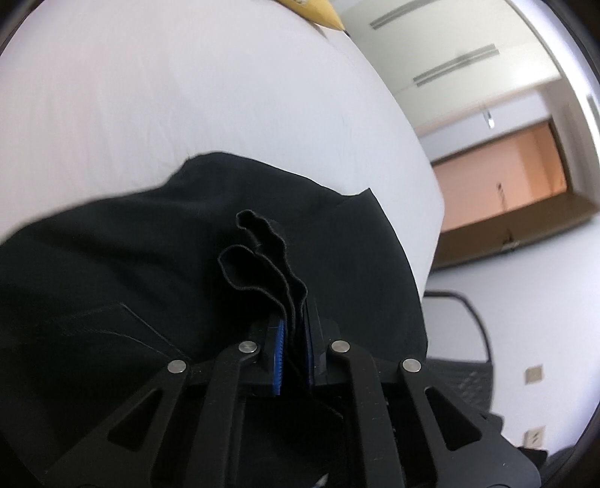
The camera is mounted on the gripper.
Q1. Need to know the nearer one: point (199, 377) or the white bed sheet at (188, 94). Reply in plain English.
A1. Point (199, 377) and the white bed sheet at (188, 94) differ in depth, and the closer of them is point (199, 377).

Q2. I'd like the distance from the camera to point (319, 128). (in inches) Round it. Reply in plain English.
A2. Point (319, 128) lies at roughly 14 inches from the camera.

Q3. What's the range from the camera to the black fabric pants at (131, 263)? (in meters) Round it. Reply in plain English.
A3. The range from the camera to the black fabric pants at (131, 263) is 0.12 meters.

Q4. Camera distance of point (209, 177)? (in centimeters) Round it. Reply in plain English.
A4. From the viewpoint of this photo, point (209, 177) is 17 centimeters away.

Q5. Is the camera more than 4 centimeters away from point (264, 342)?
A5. Yes.

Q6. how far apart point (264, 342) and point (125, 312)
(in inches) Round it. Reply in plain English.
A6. The Euclidean distance from point (264, 342) to point (125, 312) measures 4 inches.

